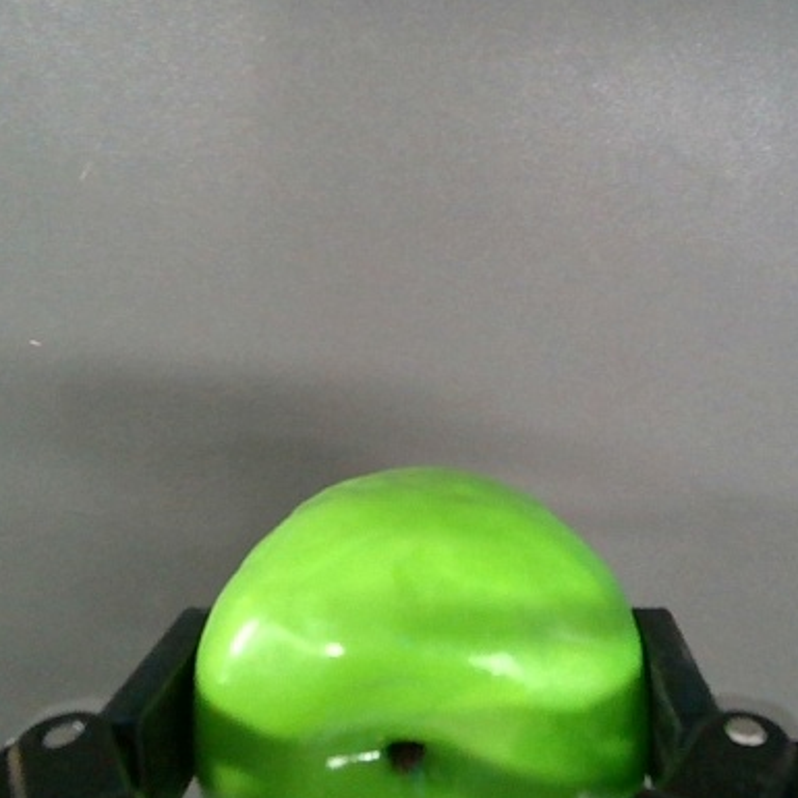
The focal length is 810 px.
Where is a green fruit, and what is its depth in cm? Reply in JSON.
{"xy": [419, 666], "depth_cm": 12.1}
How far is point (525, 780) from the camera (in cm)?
12.2
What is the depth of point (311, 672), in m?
0.12
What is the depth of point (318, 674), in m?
0.12
